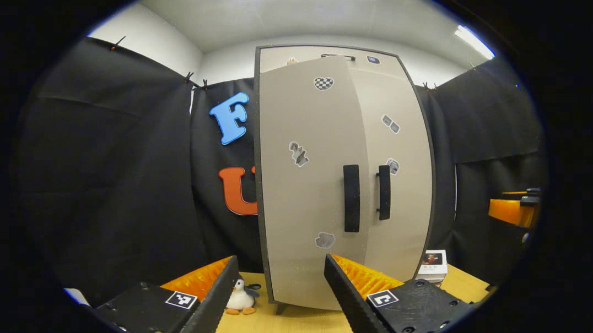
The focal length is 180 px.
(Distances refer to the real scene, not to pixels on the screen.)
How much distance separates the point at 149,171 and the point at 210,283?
2.685 ft

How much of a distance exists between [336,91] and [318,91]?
0.043m

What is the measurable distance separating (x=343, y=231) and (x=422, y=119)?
0.431 metres

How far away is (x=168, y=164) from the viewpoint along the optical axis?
2.443 feet

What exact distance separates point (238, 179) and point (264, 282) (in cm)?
70.1

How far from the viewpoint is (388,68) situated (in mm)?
453

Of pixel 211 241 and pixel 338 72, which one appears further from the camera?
pixel 211 241

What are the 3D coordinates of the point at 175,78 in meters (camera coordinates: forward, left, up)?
(0.749, 0.706, 0.633)

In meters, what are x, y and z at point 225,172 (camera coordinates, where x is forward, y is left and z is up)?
(0.995, 0.427, -0.037)

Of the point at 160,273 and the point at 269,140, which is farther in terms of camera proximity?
the point at 160,273

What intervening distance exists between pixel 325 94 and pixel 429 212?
46.2cm

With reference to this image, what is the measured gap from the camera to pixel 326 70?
0.360 m

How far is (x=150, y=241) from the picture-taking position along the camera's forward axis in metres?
0.523

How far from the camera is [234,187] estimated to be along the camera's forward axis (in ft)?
3.249

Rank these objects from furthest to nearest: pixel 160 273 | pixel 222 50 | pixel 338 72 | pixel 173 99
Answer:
pixel 222 50, pixel 173 99, pixel 160 273, pixel 338 72

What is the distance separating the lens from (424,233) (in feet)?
1.267

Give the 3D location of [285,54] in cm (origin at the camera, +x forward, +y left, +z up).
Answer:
(46.1, 2.4, 41.6)

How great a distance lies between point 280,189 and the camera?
40.8cm

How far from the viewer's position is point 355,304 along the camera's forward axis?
0.065 metres

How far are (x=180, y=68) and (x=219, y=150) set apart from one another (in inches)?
45.93

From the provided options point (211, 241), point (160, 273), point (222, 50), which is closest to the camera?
point (160, 273)

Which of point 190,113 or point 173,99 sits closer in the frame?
point 173,99

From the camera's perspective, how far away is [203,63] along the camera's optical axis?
1.430 metres
